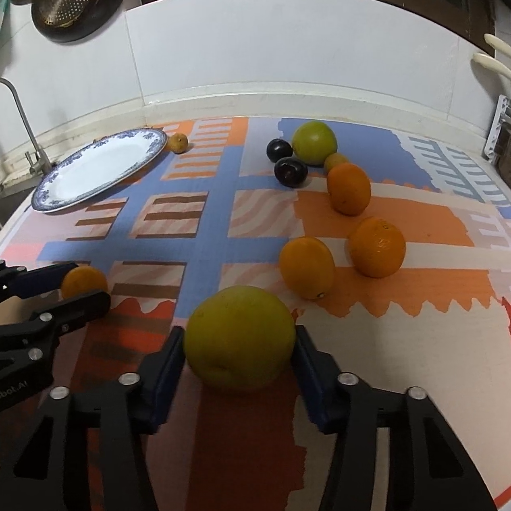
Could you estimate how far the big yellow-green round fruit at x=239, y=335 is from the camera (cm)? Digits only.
9.1
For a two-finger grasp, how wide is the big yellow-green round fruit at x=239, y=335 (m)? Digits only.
0.046
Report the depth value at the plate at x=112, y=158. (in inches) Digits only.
12.2
